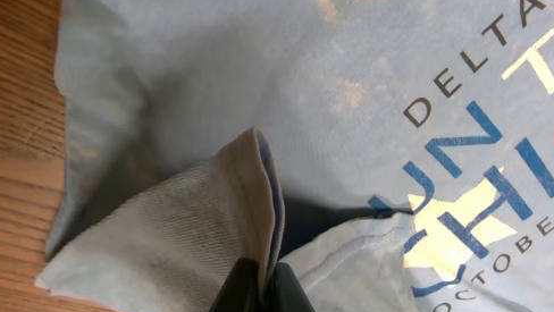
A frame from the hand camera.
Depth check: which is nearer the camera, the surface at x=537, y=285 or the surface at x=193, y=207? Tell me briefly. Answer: The closer one is the surface at x=193, y=207.
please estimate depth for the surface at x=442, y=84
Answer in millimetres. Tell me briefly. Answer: It's about 173 mm away.
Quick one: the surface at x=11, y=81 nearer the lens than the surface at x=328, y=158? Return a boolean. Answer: true
